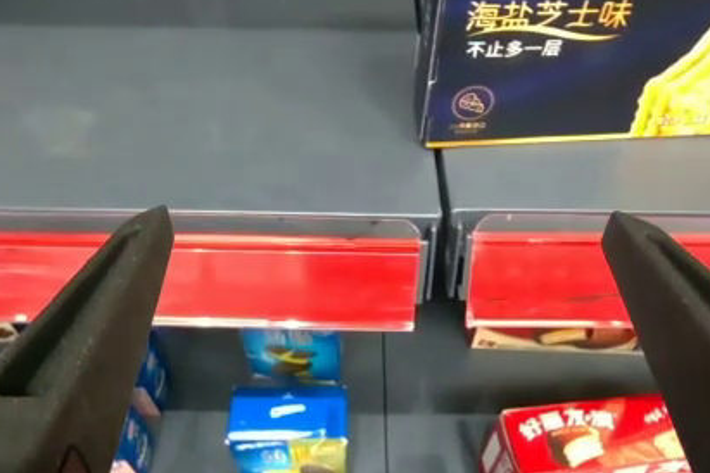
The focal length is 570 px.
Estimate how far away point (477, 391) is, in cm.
60.2
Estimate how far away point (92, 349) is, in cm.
8.5
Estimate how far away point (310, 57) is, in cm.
29.0
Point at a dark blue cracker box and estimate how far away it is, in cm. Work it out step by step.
Position in the image: (287, 420)
Opposite edges: (227, 438), (346, 438)
Apparent span = 346 - 227 = 119 px
Real span ≈ 9.5 cm
Depth = focal length * real span / apparent span = 570 * 9.5 / 119 = 45.5 cm
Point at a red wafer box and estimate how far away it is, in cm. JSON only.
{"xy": [583, 453], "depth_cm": 45.0}
